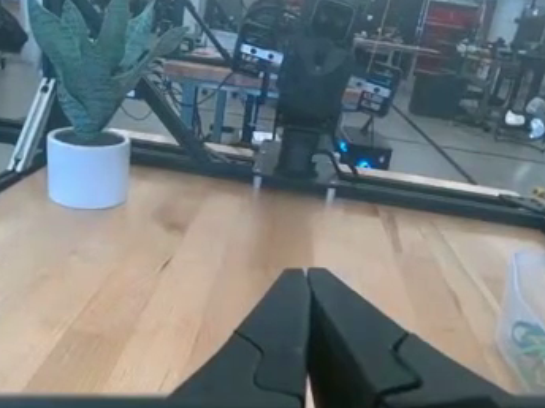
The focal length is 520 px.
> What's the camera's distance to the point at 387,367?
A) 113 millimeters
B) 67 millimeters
B
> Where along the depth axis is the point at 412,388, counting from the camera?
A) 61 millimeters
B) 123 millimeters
A
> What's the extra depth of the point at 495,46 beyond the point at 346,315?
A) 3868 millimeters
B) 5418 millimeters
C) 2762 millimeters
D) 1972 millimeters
A
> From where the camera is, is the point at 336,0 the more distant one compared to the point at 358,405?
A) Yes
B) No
A
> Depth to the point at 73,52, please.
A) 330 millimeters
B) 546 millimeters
B
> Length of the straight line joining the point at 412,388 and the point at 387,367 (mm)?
6 millimeters
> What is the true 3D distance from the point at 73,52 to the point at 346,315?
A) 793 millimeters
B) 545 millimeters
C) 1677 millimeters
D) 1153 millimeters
B
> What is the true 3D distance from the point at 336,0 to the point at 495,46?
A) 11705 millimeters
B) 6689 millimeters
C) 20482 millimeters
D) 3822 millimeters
D
